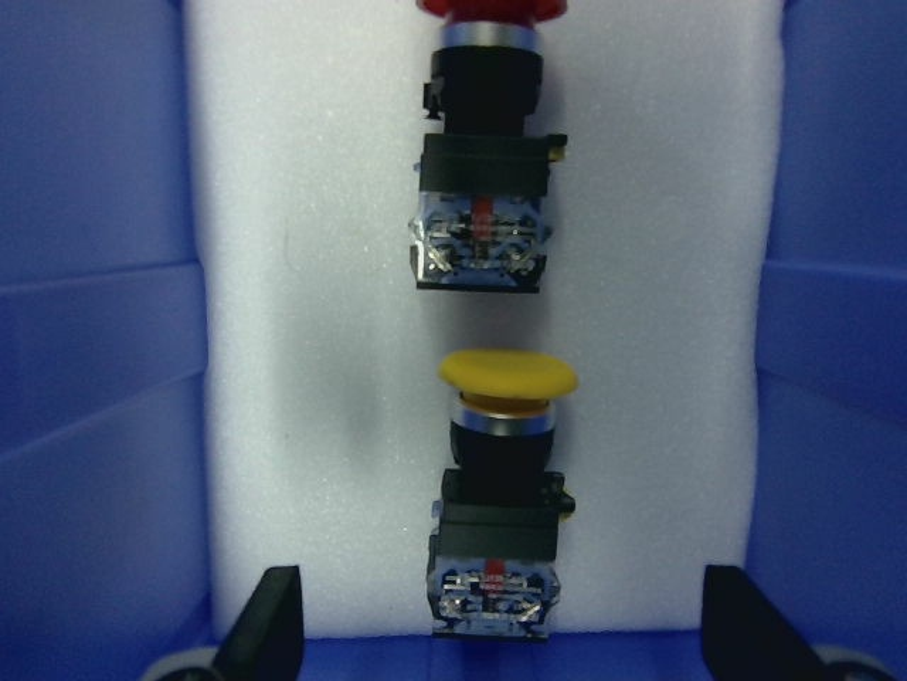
find the forward offset of the yellow button seen at (508, 375) from the fingertips along the gripper's axis
Answer in inches. Reply in plain English.
In the pointing direction, the distance still to close between the jaws and the yellow button seen at (508, 375) is 0.9 in.

Q: Based on the wrist camera image, which vertical direction must the end effector shift to point directly at the yellow button seen at (508, 375)? Reply in plain English.
To face the yellow button seen at (508, 375) head-on, the arm should shift in its camera frame up.

